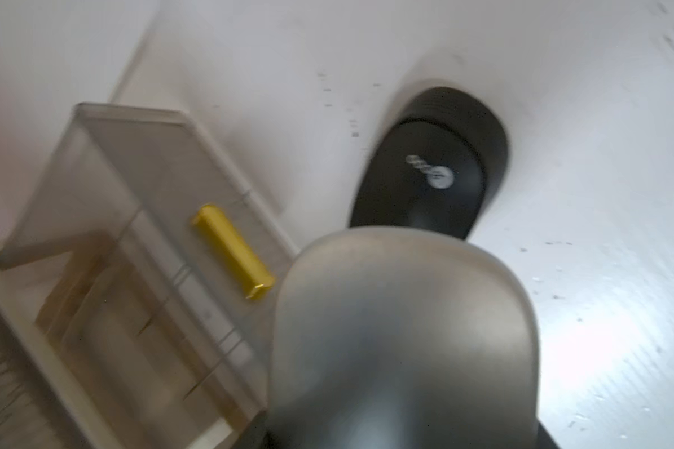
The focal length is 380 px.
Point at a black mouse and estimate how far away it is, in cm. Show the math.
Pixel: (434, 165)
Endpoints: (377, 146), (493, 196)
Span in pixels = sqrt((493 - 377)^2 + (196 - 146)^2) = 126 px
Real span: about 5.6 cm
Distance = focal length * real span / span in pixels = 380 * 5.6 / 126 = 16.9 cm
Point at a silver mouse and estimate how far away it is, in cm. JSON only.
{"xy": [405, 353], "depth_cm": 7.7}
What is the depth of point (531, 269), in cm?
18.5
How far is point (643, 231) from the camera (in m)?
0.166
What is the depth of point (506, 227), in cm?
18.5
